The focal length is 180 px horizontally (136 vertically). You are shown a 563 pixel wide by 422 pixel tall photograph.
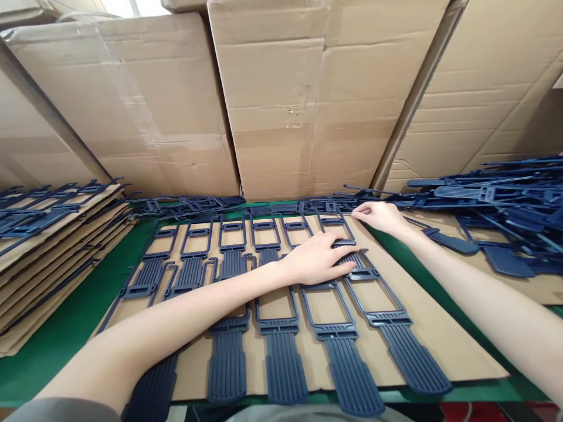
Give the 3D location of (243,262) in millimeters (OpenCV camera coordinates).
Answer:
(-70, 121, 321)

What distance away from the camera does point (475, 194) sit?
41.9 centimetres

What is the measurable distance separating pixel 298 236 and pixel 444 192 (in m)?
0.345

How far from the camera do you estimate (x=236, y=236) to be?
15.05 inches

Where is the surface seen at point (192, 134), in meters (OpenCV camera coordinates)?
(-0.208, -0.234, 0.409)

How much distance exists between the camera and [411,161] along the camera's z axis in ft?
1.584

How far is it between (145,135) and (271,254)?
0.452 meters

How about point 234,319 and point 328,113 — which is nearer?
point 234,319

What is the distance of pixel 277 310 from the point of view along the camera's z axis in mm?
255

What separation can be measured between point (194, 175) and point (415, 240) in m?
0.525

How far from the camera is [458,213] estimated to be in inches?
17.43

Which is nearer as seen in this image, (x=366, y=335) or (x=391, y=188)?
(x=366, y=335)

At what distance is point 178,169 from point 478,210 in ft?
2.290

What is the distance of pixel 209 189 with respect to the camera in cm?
53.6

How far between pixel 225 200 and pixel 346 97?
1.339 ft

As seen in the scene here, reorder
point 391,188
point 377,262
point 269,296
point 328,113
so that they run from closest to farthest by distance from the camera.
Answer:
point 269,296
point 377,262
point 328,113
point 391,188

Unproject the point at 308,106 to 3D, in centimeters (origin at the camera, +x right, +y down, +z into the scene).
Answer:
(5.0, -27.5, 37.6)

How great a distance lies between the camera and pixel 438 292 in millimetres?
288

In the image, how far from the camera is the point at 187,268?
308 millimetres

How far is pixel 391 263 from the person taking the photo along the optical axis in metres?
0.332

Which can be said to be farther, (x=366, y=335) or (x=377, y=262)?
(x=377, y=262)

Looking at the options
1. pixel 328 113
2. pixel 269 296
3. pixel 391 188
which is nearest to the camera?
pixel 269 296

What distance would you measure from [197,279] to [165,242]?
0.466 ft
